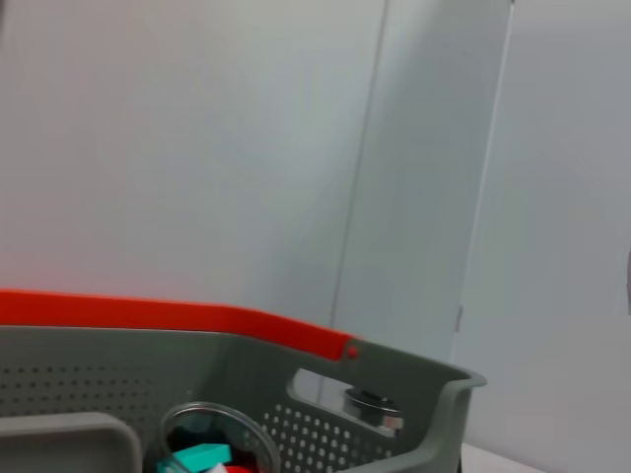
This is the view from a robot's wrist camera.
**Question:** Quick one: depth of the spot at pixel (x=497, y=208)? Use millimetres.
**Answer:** 993

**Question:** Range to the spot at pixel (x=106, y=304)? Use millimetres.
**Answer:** 454

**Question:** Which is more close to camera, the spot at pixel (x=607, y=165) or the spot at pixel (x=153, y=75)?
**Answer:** spot at pixel (x=153, y=75)

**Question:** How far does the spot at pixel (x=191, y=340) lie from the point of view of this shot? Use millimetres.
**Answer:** 508

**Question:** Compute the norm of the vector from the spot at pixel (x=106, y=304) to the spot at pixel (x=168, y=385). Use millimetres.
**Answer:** 91

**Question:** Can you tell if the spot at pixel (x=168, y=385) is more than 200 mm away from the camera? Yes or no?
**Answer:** Yes.

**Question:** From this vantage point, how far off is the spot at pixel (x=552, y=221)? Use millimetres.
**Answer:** 937

